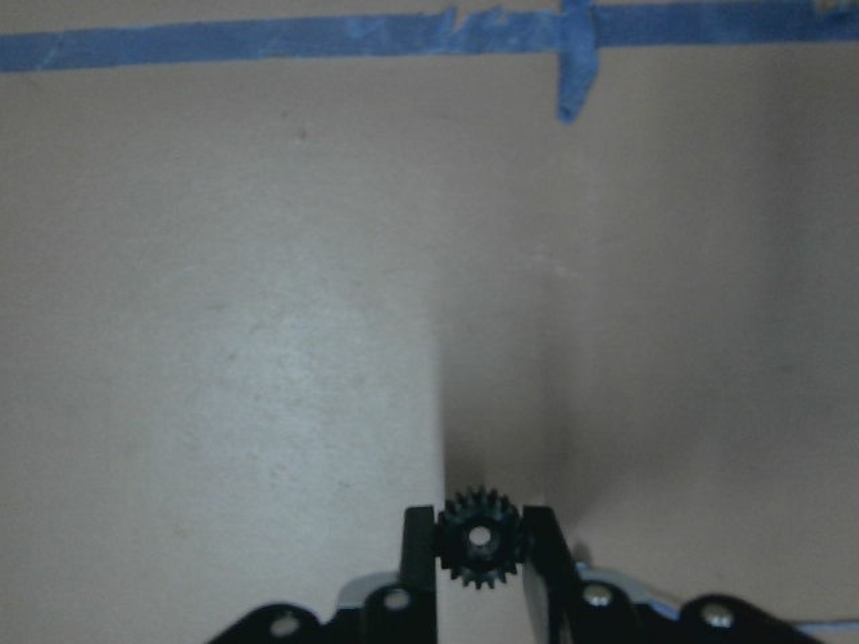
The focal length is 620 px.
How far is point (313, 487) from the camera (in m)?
0.177
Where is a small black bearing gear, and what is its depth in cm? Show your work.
Position in the image: (481, 535)
Edges: (481, 487), (481, 586)
Size in the image = 586 − 487 = 99 px
Actual size ≈ 2.2 cm
Depth = focal length × actual size ÷ size in the image = 620 × 2.2 ÷ 99 = 13.8 cm
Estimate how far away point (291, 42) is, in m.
0.161
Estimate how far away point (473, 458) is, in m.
0.170
